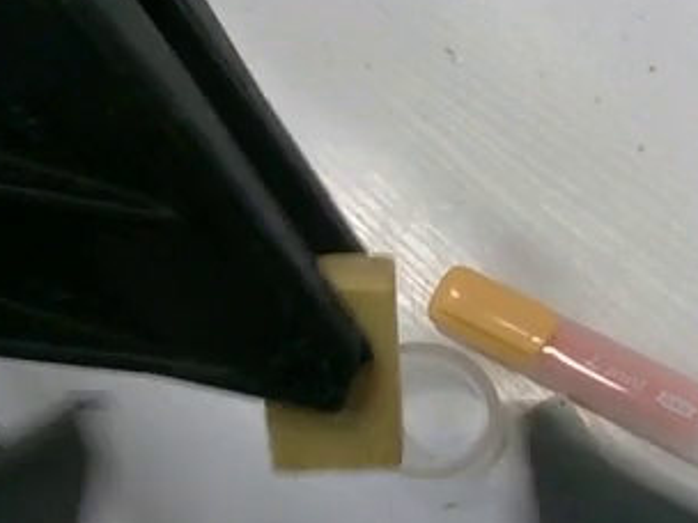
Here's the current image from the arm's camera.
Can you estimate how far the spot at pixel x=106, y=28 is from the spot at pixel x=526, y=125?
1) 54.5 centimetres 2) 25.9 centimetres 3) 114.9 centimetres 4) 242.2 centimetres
2
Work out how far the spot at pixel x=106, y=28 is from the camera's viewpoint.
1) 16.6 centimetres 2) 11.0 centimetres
2
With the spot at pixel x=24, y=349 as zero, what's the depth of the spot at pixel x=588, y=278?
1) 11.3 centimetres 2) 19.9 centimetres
2
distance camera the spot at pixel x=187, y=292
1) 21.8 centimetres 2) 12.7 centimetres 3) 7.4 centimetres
2
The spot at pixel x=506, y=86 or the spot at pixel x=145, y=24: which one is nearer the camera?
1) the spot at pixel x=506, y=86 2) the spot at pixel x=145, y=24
2
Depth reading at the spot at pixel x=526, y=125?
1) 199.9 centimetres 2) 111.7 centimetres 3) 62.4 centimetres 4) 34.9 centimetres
4
